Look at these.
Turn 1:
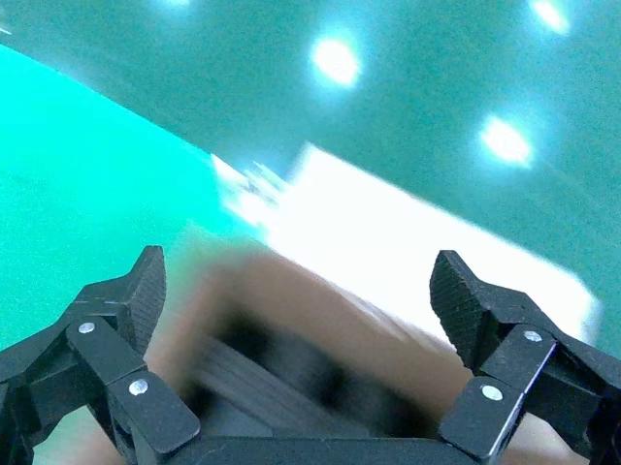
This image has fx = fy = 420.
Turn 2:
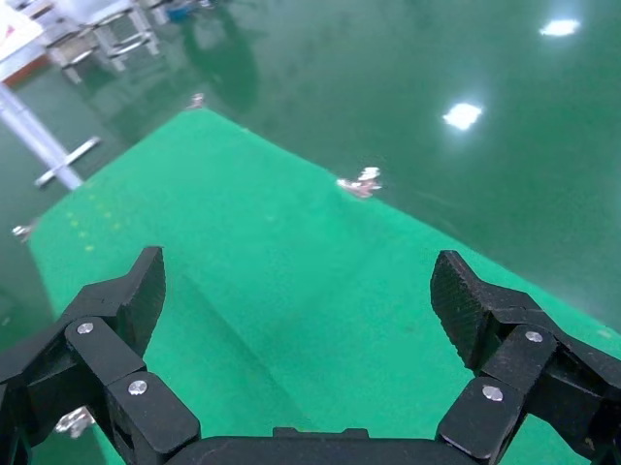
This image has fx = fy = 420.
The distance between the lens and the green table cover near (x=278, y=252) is 701 mm.
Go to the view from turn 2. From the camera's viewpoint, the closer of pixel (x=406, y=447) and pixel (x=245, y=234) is pixel (x=406, y=447).
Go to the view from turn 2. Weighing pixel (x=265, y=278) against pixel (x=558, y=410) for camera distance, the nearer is pixel (x=558, y=410).
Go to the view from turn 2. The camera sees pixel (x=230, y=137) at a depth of 906 mm.
